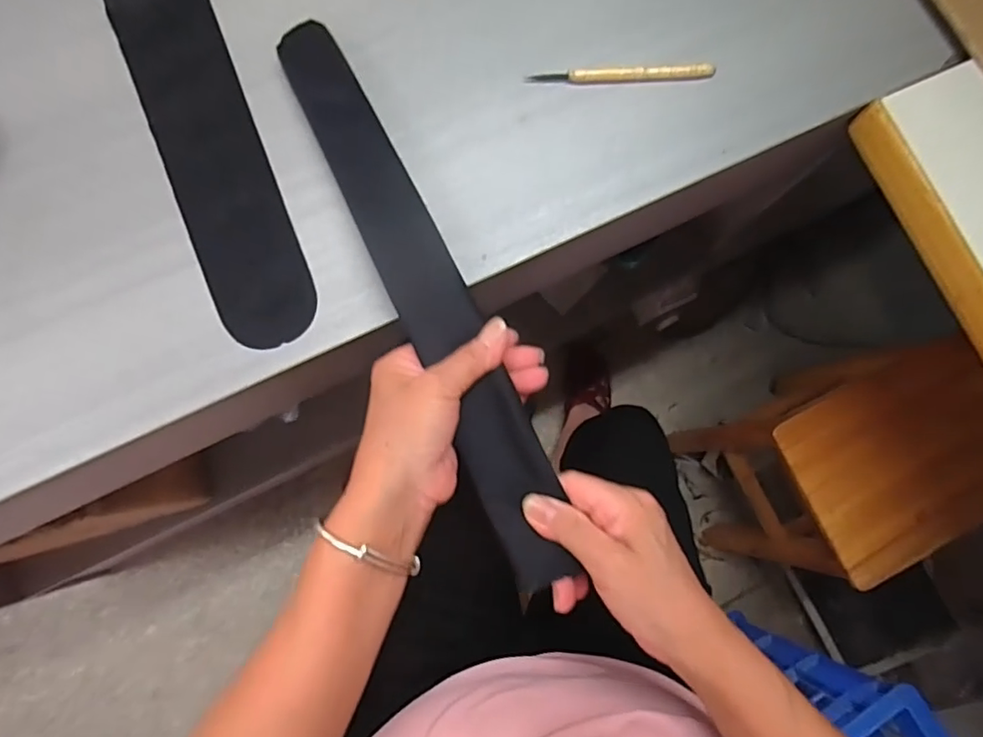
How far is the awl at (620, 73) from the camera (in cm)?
43.1
